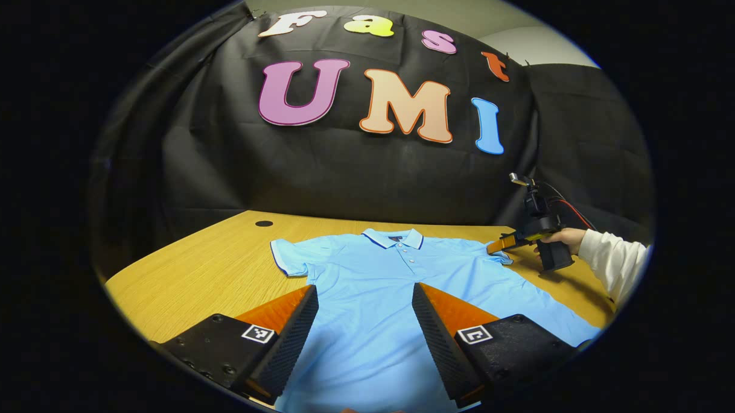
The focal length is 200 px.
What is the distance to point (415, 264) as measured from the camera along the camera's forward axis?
0.339 metres

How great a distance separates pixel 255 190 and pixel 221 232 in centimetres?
24.9

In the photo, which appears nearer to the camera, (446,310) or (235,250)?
(446,310)

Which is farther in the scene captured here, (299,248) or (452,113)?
(452,113)

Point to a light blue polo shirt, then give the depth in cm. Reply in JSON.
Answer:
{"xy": [381, 287], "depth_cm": 25.8}

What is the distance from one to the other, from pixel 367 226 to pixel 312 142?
0.348 metres

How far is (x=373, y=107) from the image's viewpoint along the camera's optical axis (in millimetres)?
552

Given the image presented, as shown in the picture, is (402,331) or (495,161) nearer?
(402,331)

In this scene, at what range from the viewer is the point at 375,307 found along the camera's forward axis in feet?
0.690

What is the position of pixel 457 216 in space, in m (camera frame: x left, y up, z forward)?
(-0.340, -0.041, 0.672)

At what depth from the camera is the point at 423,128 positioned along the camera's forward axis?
0.581m

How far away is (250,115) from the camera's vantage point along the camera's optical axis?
1.630 feet

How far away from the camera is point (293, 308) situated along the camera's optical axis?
0.099 meters

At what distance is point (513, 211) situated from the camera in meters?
0.664

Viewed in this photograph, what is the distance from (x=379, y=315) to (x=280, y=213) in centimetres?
54.1

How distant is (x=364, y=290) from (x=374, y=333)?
88mm

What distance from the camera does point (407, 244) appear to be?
17.19 inches

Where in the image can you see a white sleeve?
[613, 264]

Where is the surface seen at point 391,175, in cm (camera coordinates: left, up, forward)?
(-7.9, 11.5, 61.3)

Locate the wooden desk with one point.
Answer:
[206,269]
